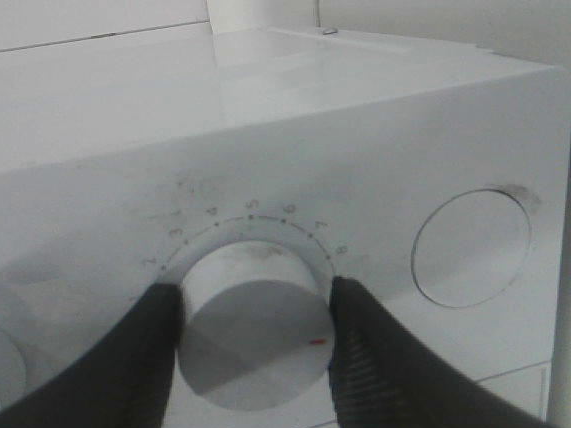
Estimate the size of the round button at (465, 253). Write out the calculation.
True size ≈ 3.4 cm
Edges: (425, 294), (516, 203)
Size in the image = √((516 - 425)² + (294 - 203)²) = 129 px
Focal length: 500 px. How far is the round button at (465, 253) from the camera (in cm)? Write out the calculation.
Depth = focal length · true size / size in the image = 500 · 3.4 / 129 = 13.2 cm
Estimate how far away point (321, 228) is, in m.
0.124
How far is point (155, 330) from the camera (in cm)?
9.4
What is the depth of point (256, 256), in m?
0.113
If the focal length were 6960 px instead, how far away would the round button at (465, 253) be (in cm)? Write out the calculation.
Depth = focal length · true size / size in the image = 6960 · 3.4 / 129 = 183.4 cm
